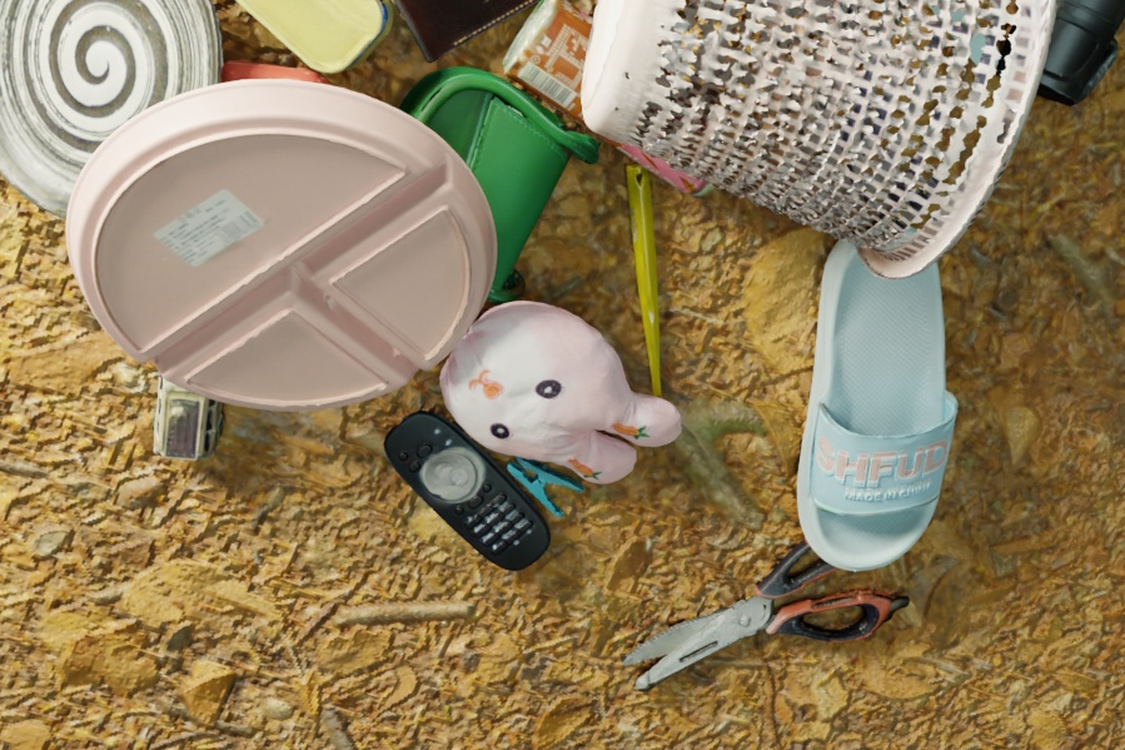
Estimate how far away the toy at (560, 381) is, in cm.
74.1
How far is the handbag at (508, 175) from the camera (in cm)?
70.1
